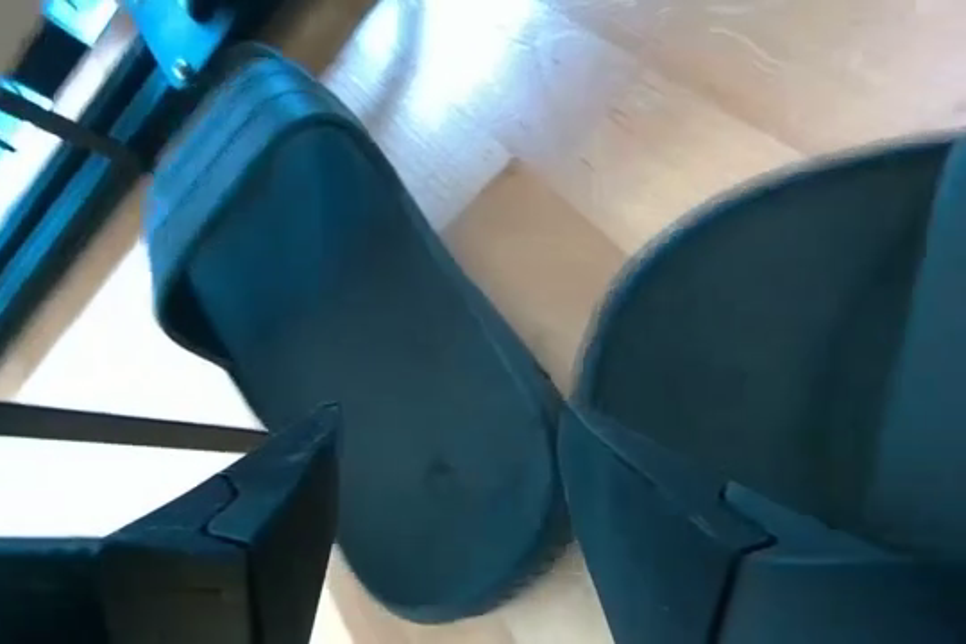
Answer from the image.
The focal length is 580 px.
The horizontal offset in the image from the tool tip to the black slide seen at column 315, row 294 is 4 cm left.
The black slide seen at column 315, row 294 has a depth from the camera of 19 cm.
